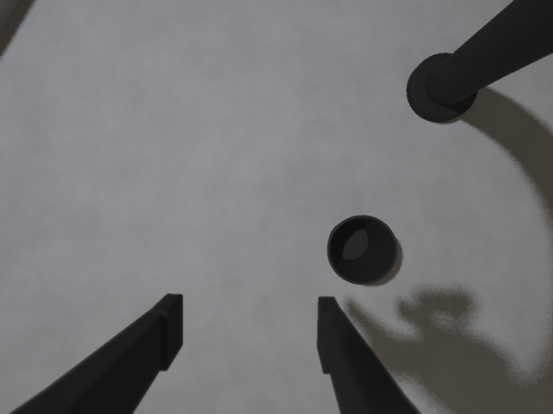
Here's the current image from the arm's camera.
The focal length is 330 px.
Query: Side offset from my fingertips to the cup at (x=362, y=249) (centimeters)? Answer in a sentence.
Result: Compared with the fingertips, the cup at (x=362, y=249) sits off to the side by 13.0 centimeters right.
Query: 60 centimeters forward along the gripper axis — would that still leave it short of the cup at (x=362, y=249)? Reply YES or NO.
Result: NO
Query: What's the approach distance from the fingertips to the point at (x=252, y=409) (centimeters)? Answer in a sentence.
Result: Counting only the direction the gripper points, the point at (x=252, y=409) is ahead of the jaw tips by 34.2 centimeters.
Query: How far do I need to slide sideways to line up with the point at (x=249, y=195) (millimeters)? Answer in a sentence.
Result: In the left-right direction, the point at (x=249, y=195) is displaced from the claw by 31 millimeters left.
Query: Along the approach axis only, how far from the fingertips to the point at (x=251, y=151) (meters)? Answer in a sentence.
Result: The approach depth from the fingertips to the point at (x=251, y=151) is about 0.354 meters.
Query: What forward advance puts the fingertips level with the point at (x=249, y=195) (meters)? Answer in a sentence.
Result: The fingertips would draw even with the point at (x=249, y=195) after a forward move of 0.352 meters.
